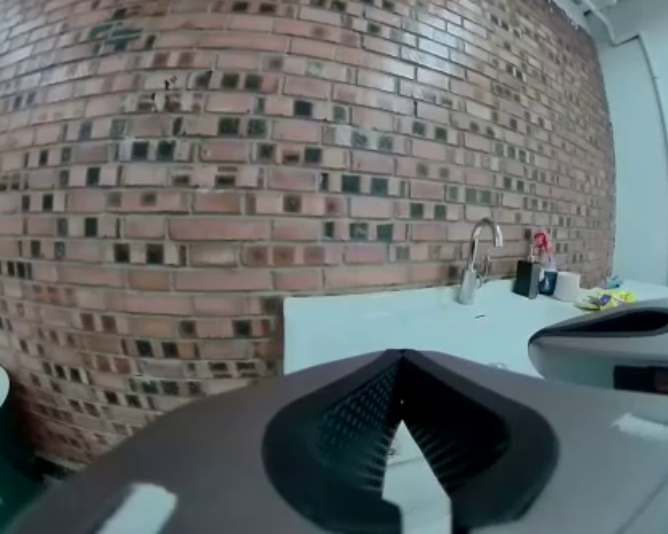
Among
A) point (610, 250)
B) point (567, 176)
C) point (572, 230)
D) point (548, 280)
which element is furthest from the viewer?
point (610, 250)

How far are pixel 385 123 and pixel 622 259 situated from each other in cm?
170.3

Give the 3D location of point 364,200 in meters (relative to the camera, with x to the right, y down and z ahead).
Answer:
(0.075, -0.172, 0.606)

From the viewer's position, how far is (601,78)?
26.20 inches

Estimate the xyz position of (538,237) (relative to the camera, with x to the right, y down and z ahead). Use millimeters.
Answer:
(719, -86, 662)

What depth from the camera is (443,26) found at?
518mm

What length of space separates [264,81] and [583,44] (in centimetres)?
197.7

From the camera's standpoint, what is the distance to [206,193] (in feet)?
1.794

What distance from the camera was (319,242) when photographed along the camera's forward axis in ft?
1.998

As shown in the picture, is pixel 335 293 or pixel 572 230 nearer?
pixel 335 293

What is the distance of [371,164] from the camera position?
1.933 ft

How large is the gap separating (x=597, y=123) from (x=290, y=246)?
177.5 centimetres

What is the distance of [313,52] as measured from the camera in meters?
0.503

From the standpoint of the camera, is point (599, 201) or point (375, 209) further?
point (599, 201)

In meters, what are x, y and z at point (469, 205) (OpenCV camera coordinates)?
(0.417, -0.189, 0.657)

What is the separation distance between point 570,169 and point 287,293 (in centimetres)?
129.1

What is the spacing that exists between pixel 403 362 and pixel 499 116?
3.071 feet

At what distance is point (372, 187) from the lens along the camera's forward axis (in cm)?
60.1

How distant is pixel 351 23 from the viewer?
0.493 meters

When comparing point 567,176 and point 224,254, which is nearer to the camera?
point 224,254

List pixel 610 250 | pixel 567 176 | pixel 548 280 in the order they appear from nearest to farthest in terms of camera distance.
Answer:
1. pixel 548 280
2. pixel 567 176
3. pixel 610 250

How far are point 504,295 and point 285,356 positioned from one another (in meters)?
0.692

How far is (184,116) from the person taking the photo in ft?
1.634
